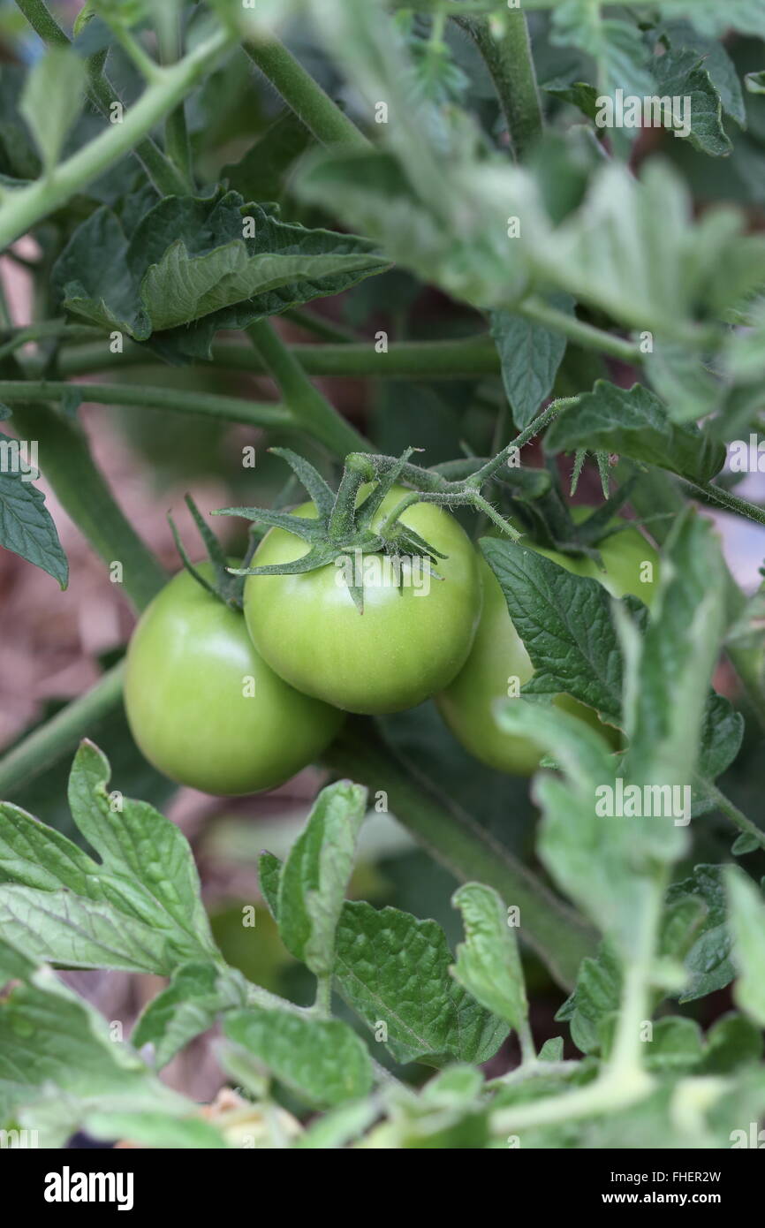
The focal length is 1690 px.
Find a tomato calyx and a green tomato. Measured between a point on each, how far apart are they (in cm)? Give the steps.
Tomato calyx: pixel (344, 525), depth ≈ 37.5 cm
Green tomato: pixel (517, 662), depth ≈ 40.5 cm
Offset in the image plane ≈ 5.2 cm
Depth offset = 40.5 - 37.5 = 3.0 cm
Total distance = √(offset in the image plane² + depth offset²) = √(5.2² + 3.0²) = 6.0 cm
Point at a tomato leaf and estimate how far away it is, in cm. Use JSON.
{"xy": [320, 875], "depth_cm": 31.7}
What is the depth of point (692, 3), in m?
0.303
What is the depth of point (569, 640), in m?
0.360
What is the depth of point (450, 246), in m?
0.263
